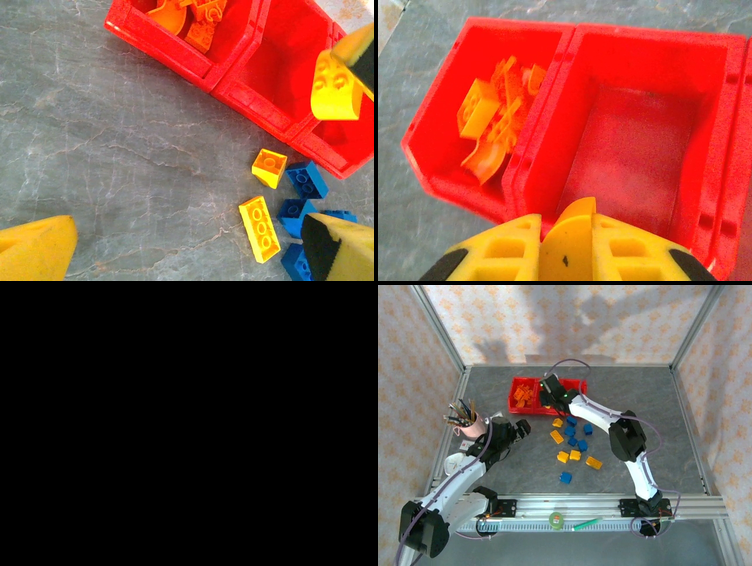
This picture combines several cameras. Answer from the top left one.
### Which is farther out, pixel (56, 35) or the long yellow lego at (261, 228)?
the long yellow lego at (261, 228)

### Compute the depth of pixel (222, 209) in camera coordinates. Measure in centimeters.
~25.1 centimeters

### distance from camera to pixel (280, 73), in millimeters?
~343 millimeters

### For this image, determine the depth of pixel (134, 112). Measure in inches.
~8.9 inches

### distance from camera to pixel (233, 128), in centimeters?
~28.5 centimeters

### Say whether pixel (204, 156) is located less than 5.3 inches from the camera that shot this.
no

